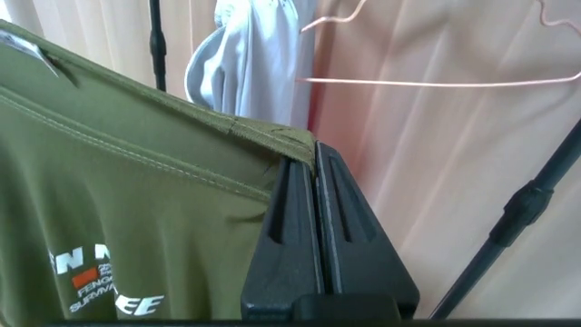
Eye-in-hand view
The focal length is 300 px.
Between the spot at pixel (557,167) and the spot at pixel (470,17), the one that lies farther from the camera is the spot at pixel (470,17).
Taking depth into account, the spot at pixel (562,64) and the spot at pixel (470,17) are thirteen centimetres apart.
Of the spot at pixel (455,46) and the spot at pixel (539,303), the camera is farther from the spot at pixel (539,303).
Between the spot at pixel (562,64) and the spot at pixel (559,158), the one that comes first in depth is the spot at pixel (559,158).
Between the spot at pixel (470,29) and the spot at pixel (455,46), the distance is three centimetres.
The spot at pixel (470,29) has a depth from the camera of thirty-nine centimetres.
